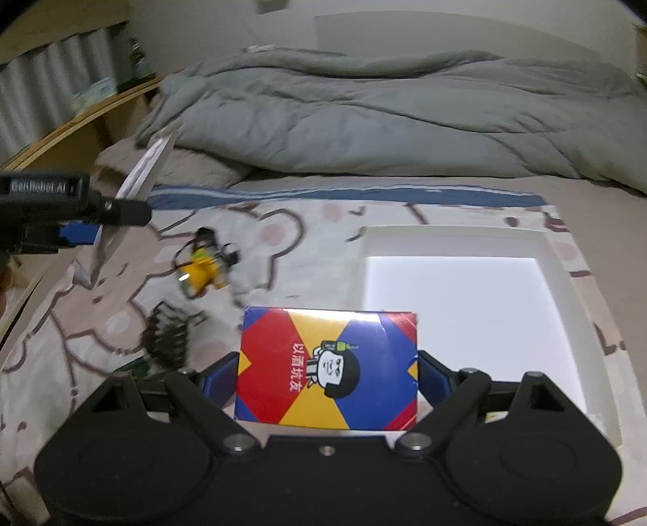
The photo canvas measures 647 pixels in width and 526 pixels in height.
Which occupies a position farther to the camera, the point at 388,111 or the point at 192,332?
the point at 388,111

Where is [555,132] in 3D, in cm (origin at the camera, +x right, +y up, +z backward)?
(51.9, 34.6, -49.0)

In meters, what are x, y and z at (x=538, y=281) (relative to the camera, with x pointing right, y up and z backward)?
(0.290, 0.002, -0.352)

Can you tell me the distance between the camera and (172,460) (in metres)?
0.04

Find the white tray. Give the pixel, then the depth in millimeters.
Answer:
(453, 239), 393 millimeters

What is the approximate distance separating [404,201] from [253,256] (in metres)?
0.26

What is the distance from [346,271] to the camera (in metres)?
0.42

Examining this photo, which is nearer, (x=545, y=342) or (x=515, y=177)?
(x=545, y=342)

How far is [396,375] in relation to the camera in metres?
0.12

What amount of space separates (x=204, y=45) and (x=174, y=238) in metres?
0.97

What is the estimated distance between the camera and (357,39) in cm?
81.6

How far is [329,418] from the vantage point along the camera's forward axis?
0.11 m

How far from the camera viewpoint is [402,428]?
4.36 inches

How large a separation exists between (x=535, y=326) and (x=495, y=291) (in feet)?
0.24

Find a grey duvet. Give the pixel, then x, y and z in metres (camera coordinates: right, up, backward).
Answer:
(384, 117), at (0.120, 0.366, -0.595)

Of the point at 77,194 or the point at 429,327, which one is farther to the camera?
the point at 429,327

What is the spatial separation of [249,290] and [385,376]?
28.5 centimetres

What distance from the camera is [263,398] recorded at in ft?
0.39

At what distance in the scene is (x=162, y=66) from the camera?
93.7 centimetres

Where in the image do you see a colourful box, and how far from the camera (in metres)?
[328, 370], 0.121 metres

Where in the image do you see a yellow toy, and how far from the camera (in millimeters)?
(200, 273), 425 millimeters
